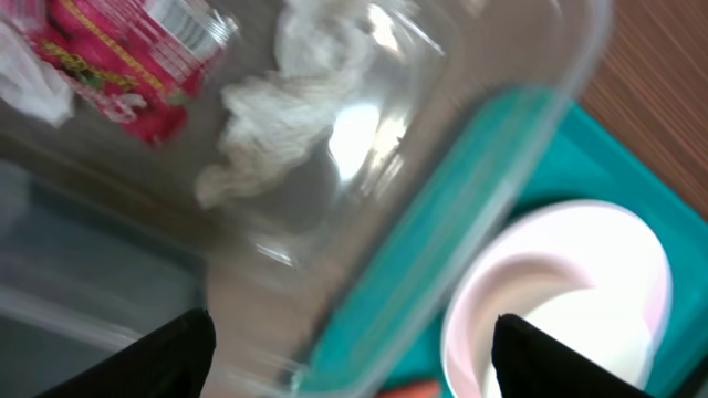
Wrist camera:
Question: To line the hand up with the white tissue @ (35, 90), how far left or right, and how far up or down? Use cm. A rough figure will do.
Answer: Left: 14 centimeters, then up: 5 centimeters

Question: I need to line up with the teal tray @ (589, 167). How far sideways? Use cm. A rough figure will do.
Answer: Right: 17 centimeters

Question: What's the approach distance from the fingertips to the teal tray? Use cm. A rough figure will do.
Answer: 17 centimeters

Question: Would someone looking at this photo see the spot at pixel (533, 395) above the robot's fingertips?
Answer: No

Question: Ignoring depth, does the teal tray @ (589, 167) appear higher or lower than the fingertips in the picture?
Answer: Higher

